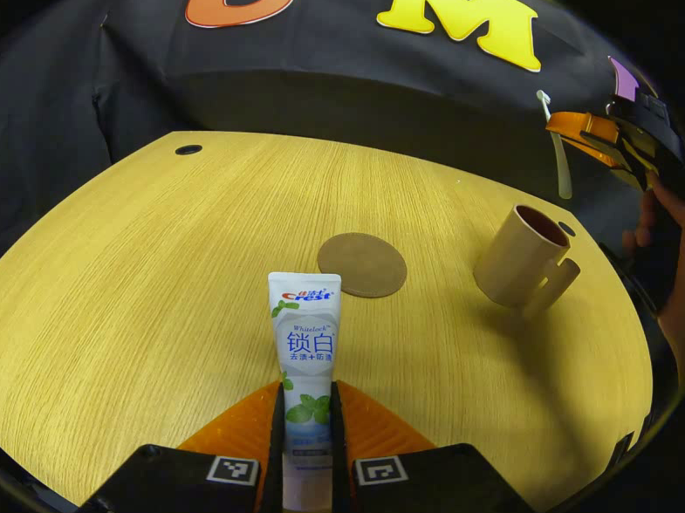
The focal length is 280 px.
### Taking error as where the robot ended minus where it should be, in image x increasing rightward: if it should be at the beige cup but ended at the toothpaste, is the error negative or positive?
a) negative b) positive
a

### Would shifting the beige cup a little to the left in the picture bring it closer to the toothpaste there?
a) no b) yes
b

